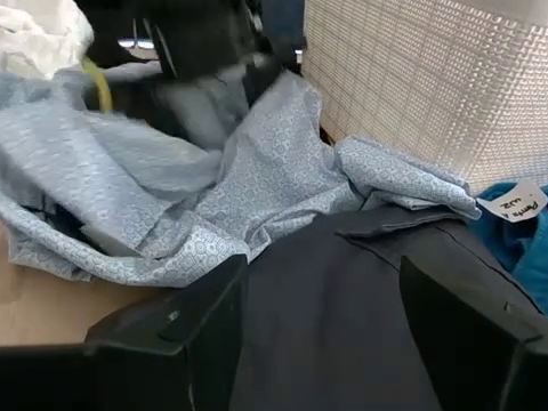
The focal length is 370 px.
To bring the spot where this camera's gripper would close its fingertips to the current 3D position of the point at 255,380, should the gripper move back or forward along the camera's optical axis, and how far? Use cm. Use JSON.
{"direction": "forward", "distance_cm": 7.9}

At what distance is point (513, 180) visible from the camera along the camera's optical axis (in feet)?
0.999

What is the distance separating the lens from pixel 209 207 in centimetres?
29.1

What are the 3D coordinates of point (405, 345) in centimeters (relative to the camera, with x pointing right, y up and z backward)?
(7.4, -7.9, -20.3)

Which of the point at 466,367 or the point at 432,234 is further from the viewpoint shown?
the point at 432,234

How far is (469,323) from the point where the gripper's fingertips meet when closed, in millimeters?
44

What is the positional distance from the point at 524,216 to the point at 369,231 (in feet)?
0.410

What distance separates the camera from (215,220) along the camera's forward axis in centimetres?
28.7

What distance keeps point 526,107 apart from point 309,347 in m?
0.221

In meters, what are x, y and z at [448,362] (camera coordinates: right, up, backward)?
(0.038, -0.034, -0.078)

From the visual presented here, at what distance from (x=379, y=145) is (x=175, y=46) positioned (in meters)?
0.181

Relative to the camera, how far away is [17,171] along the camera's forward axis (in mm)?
232

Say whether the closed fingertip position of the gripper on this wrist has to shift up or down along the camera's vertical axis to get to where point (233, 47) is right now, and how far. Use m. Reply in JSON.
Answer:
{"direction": "up", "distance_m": 0.128}

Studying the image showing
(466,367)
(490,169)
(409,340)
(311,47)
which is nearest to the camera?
(466,367)

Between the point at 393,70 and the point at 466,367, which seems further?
the point at 393,70

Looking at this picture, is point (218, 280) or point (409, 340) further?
point (409, 340)

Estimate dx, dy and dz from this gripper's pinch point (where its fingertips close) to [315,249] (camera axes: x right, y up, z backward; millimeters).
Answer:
(13, -12, -149)

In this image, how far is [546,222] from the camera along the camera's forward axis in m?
0.261

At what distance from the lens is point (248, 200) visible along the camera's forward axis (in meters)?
0.301

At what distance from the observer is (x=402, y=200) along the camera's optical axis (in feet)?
0.913

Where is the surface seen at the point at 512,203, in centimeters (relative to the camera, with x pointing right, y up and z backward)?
(19.2, 0.1, -28.6)

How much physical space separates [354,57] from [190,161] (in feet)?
0.758

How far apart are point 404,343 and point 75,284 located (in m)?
0.225

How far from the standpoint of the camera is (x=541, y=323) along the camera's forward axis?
0.206 ft

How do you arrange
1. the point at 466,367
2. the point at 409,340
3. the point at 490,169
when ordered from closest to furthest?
the point at 466,367 < the point at 409,340 < the point at 490,169

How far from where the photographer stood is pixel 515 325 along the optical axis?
0.062 metres

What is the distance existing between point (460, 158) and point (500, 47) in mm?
84
